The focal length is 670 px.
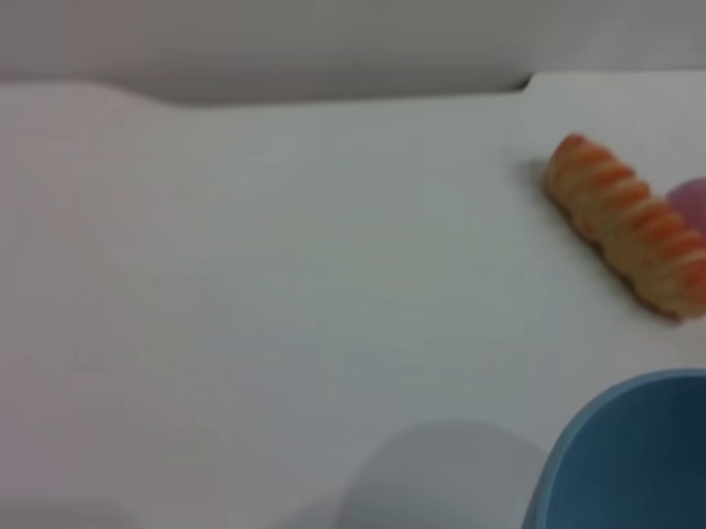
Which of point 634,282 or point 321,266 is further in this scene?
point 634,282

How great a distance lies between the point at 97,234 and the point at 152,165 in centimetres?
5.6

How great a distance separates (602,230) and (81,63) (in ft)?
1.046

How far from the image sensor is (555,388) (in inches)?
13.38

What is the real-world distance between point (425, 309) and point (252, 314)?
94 mm

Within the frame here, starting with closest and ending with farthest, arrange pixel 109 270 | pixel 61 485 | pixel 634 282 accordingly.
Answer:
pixel 61 485 → pixel 109 270 → pixel 634 282

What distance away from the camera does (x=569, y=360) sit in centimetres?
35.9

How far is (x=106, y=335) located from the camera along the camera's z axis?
0.855 ft

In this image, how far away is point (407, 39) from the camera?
1.526 ft

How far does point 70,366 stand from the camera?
9.71 inches

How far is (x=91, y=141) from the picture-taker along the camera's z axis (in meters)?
0.327

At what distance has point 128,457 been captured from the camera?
0.763 ft

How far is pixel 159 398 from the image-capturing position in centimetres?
25.2

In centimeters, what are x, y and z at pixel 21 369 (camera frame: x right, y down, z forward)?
(-11.4, 3.6, 23.8)

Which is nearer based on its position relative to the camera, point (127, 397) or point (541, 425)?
point (127, 397)

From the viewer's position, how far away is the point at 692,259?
0.395m

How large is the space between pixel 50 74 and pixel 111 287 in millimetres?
134

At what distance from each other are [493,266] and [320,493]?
186 millimetres

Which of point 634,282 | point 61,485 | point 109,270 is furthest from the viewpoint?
point 634,282

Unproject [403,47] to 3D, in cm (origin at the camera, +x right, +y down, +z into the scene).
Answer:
(4.0, -15.3, 46.9)

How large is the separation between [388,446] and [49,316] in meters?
0.143

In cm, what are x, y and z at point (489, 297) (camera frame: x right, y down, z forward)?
(7.8, 1.6, 36.8)

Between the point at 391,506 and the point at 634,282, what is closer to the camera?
the point at 391,506
